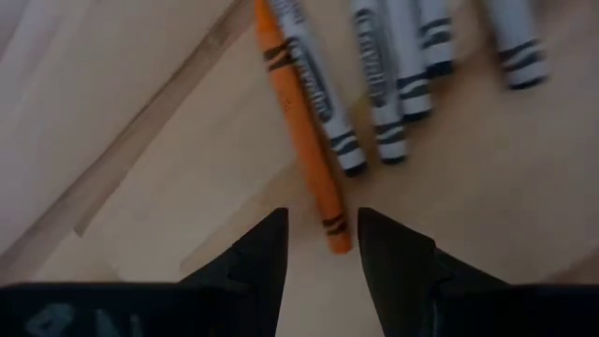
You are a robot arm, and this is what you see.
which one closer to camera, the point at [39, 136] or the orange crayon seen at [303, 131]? orange crayon seen at [303, 131]
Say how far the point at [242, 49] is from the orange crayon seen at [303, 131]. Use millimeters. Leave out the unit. 36
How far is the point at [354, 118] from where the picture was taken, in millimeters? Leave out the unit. 107
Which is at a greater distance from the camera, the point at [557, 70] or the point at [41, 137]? point at [41, 137]
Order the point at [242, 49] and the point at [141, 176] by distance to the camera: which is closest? point at [242, 49]
